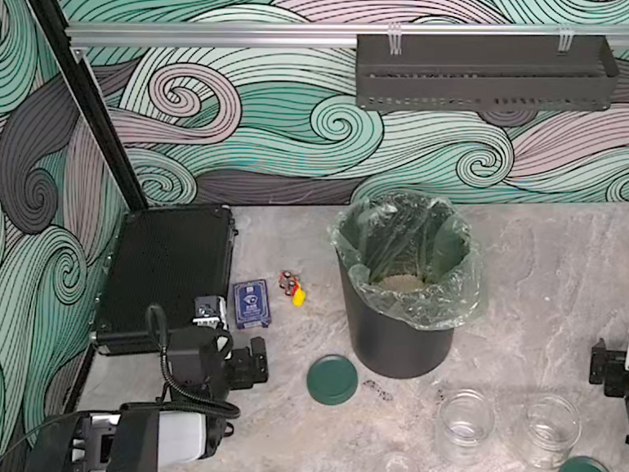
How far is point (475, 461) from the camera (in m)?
0.890
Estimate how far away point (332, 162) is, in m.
1.167
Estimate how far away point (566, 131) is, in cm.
114.7
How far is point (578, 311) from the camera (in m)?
1.075
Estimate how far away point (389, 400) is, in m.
0.960
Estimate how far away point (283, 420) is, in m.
0.938
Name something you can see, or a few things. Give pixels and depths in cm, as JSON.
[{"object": "black trash bin", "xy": [385, 343], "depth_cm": 96.0}, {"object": "clear plastic bin liner", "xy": [412, 259], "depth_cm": 100.9}]
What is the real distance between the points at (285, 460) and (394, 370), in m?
0.221
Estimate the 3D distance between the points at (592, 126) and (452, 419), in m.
0.615
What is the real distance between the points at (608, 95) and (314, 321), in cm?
61.6
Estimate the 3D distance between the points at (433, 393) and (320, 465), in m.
0.209
